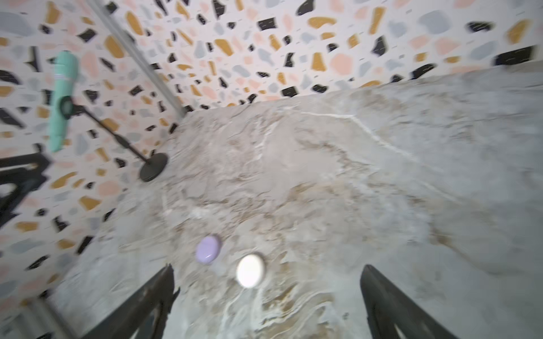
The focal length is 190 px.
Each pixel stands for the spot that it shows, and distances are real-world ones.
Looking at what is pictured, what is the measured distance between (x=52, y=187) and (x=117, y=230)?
225 mm

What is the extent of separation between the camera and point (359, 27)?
44.7 cm

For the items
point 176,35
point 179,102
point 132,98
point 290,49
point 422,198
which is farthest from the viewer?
point 179,102

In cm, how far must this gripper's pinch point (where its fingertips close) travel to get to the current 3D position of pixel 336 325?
24.0

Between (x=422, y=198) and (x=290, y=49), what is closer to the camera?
(x=422, y=198)

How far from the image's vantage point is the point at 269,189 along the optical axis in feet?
1.428

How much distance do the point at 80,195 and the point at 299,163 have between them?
699mm

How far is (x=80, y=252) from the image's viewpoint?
0.610 metres

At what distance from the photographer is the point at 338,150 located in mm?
426

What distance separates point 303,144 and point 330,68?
0.236 m

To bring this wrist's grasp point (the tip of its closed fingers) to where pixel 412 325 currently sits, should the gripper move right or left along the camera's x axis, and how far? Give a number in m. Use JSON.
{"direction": "right", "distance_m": 0.048}

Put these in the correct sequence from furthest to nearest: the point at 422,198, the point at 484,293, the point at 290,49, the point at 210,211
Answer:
the point at 290,49, the point at 210,211, the point at 422,198, the point at 484,293

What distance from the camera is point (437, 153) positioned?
0.340 meters

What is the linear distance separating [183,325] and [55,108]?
55.0 cm

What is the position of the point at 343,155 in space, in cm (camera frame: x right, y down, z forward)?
(16.5, -2.4, 41.3)

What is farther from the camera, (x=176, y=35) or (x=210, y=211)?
(x=176, y=35)

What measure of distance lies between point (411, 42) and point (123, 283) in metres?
0.837

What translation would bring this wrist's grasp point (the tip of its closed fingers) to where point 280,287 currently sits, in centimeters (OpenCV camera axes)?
(2.3, 13.2, 21.6)

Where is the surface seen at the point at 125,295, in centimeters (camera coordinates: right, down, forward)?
(-31.0, 26.0, 41.5)

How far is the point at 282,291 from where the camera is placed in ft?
1.002

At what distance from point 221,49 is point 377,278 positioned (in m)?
0.686

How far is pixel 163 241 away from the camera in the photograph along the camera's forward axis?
0.464 meters

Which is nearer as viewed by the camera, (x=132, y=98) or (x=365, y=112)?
(x=365, y=112)

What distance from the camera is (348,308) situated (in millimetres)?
263

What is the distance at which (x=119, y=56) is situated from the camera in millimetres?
686

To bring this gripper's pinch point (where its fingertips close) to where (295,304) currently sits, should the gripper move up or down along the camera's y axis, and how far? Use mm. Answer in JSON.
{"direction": "down", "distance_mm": 144}

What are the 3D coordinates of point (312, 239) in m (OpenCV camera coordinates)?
(0.079, 0.119, 0.335)
